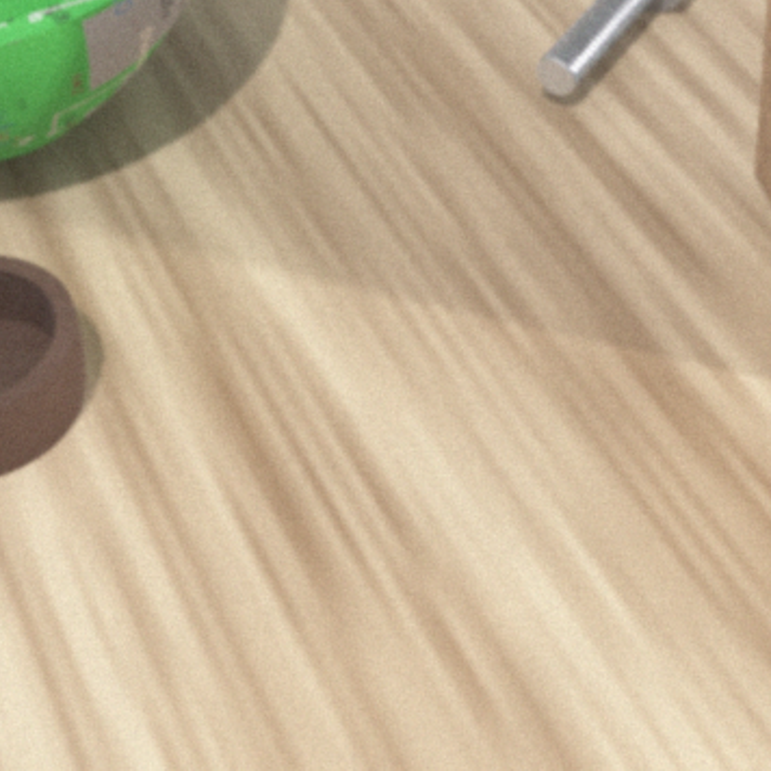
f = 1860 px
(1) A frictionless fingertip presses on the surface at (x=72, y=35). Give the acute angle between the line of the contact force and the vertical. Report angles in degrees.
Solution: ~79°
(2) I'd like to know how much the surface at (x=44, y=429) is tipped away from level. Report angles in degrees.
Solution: ~83°
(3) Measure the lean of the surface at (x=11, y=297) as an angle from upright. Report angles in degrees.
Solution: ~3°
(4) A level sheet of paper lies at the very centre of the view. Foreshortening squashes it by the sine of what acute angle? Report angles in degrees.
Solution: ~47°
